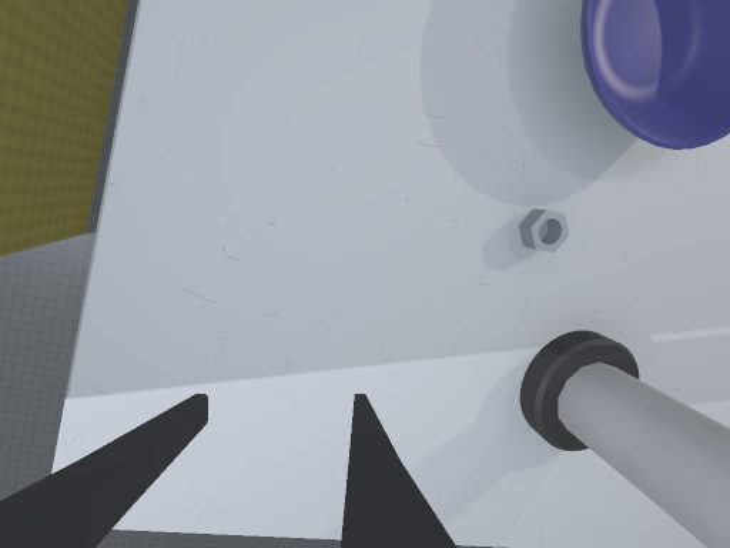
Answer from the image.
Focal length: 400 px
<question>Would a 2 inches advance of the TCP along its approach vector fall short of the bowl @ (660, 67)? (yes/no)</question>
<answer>yes</answer>
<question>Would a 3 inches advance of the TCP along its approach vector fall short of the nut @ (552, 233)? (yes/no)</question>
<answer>yes</answer>
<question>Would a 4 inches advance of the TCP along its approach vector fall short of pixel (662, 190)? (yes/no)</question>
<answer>yes</answer>
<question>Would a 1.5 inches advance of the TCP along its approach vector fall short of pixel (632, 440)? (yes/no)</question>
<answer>yes</answer>
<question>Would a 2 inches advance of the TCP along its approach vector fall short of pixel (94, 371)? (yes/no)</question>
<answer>yes</answer>
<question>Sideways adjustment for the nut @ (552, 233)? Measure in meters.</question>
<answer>0.156 meters to the right</answer>
